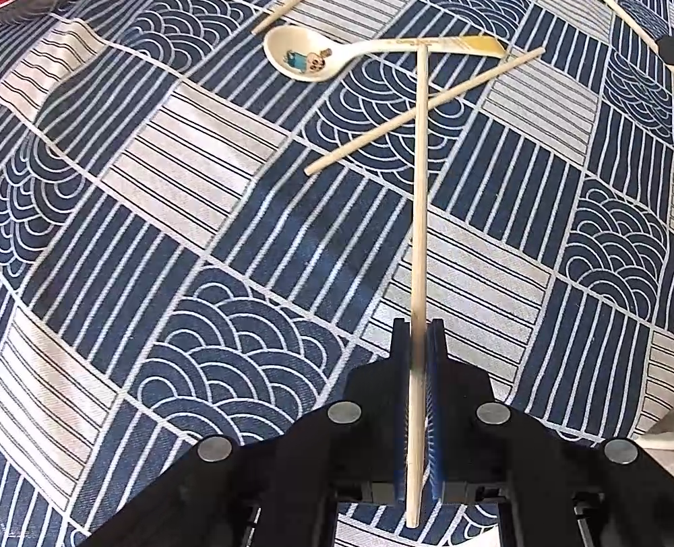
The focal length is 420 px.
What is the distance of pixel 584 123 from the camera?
0.218 metres

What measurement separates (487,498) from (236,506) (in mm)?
44

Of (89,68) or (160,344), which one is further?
(89,68)

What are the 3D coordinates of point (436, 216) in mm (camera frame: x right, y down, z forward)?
(47, -27, 192)

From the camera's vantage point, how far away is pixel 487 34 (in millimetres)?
233

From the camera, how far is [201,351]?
0.552 feet

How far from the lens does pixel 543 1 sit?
253mm

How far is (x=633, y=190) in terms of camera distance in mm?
207

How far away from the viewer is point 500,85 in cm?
21.9

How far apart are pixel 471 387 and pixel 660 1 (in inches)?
20.58

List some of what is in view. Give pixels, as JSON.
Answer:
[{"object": "chopstick", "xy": [417, 222]}]

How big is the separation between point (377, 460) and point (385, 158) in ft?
0.517

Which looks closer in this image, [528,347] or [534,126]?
[528,347]

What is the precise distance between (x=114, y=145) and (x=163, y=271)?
76 mm

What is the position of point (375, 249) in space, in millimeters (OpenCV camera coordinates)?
(17, -11, 186)

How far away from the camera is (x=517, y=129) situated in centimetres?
21.1

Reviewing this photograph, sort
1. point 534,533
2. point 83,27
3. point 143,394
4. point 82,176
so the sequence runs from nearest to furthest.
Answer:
point 534,533
point 143,394
point 82,176
point 83,27

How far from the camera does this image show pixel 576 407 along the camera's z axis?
0.559 ft
